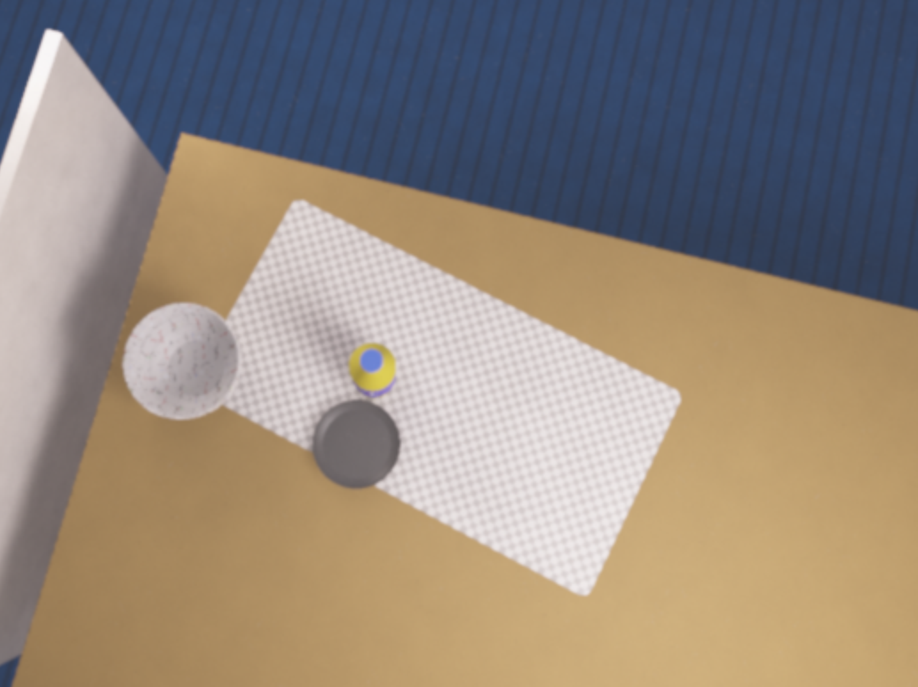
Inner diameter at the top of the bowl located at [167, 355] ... 6.5 in
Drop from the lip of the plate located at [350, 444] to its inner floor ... 0.4 in
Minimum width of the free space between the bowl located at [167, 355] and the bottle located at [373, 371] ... 6.2 in
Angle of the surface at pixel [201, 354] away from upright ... 90°
